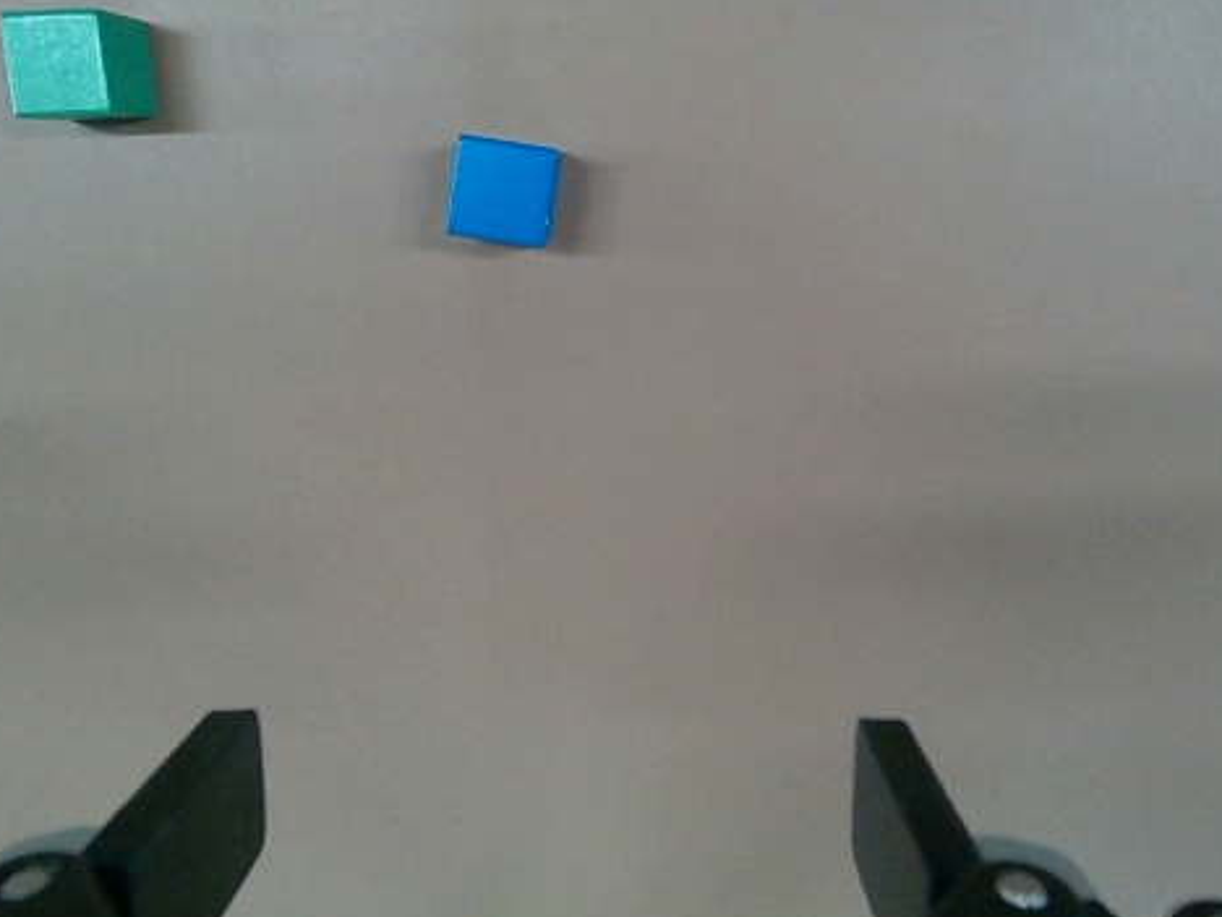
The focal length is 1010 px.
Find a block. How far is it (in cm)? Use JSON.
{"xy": [82, 64], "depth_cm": 48.9}
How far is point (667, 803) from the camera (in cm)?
61.6
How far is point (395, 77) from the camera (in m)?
0.535
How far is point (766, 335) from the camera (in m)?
0.561
